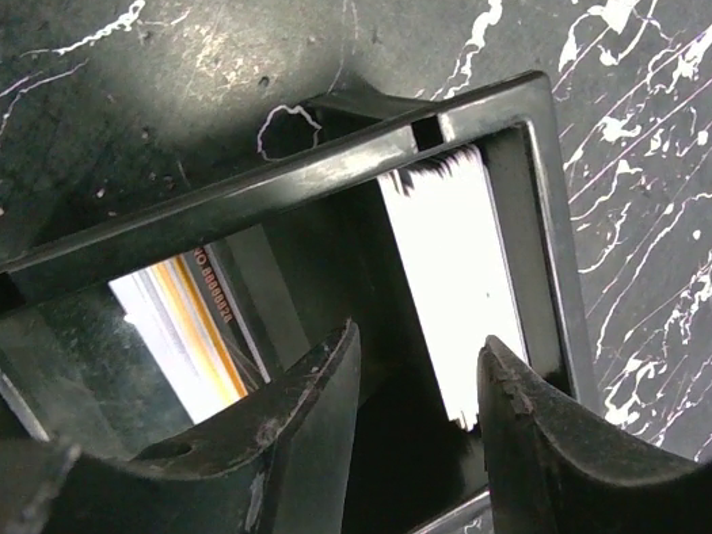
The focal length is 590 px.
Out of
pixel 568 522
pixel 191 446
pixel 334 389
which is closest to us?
pixel 568 522

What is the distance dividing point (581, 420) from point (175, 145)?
0.15 m

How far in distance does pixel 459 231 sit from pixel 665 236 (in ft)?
0.54

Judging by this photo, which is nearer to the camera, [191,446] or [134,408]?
[191,446]

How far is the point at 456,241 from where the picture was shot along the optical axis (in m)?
0.16

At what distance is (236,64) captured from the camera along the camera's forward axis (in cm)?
18.7

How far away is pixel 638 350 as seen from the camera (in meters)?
0.29

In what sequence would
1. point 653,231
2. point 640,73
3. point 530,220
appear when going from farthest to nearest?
point 653,231 → point 640,73 → point 530,220

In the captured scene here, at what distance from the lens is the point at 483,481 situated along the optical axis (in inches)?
6.85

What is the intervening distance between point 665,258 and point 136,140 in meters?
0.24

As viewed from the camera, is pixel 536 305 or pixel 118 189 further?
pixel 118 189

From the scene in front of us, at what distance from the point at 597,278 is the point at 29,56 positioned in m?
0.23

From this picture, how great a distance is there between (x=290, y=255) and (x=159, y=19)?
78mm

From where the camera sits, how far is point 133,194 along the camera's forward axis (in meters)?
0.19

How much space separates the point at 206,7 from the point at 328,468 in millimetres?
140

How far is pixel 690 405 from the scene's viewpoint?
1.040 ft

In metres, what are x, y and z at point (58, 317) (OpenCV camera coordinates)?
(-0.081, 0.014, 0.170)

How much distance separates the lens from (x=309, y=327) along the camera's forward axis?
195 mm

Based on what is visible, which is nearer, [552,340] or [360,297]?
[552,340]

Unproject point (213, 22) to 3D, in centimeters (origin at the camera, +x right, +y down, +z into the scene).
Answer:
(-4.2, -7.3, 18.2)

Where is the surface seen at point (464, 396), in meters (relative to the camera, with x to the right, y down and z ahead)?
(0.034, 0.041, 0.182)

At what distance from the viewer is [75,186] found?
0.18 meters

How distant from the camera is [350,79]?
0.655 feet
